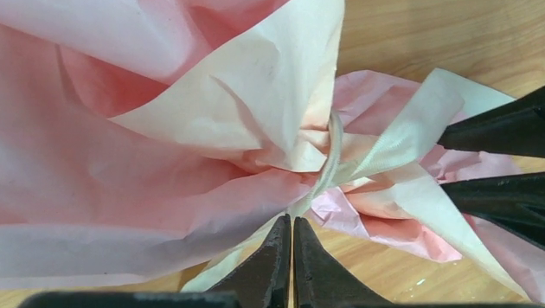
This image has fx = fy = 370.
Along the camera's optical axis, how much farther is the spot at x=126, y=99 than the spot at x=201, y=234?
about 0.030 m
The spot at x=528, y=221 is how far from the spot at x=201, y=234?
about 0.137 m
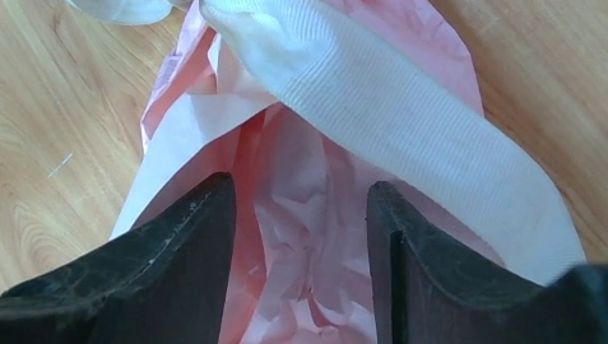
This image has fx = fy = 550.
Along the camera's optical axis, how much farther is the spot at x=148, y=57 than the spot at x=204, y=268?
about 0.106 m
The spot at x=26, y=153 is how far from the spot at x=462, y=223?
about 0.227 m
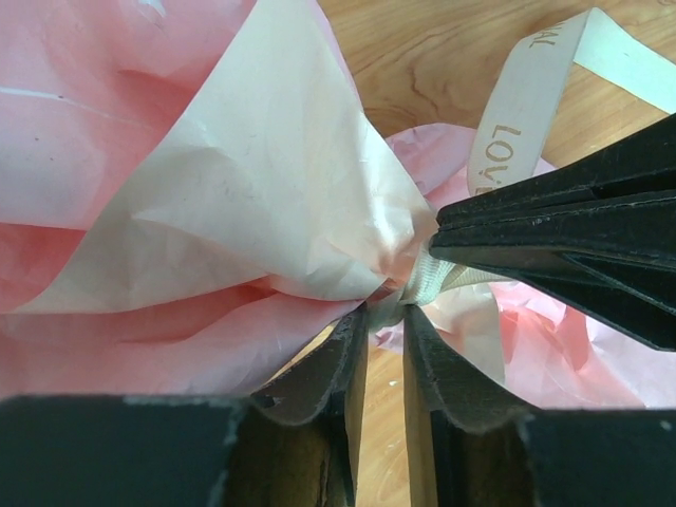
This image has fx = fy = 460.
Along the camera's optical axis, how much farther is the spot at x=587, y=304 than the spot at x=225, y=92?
about 0.037 m
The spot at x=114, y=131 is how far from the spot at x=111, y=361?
about 0.071 m
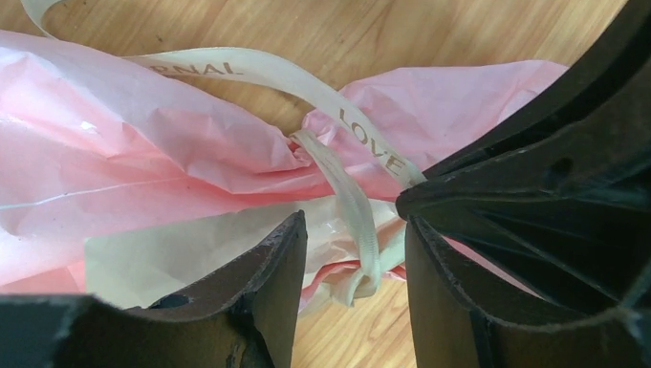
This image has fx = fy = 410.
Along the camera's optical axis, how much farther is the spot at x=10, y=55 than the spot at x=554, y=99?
about 0.033 m
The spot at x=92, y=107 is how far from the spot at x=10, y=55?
about 0.027 m
